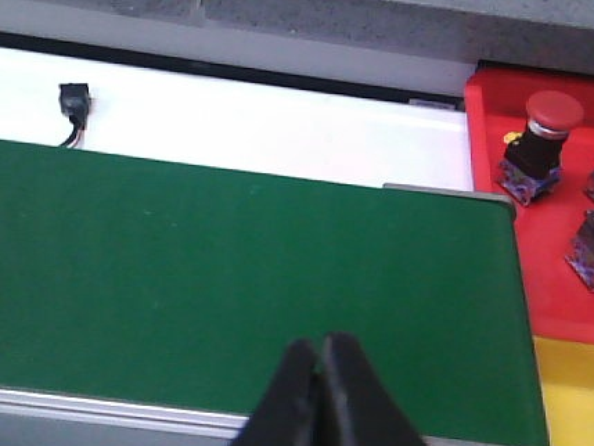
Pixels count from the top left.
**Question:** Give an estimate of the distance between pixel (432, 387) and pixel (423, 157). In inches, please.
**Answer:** ~9.8 in

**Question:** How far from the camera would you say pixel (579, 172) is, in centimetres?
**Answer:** ~51.8 cm

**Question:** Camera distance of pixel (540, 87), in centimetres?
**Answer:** ~53.3 cm

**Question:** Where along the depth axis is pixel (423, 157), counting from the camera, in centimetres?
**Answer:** ~52.4 cm

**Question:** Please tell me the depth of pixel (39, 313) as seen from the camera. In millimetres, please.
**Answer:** ~326 mm

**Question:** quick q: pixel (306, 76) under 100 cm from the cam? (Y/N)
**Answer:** Y

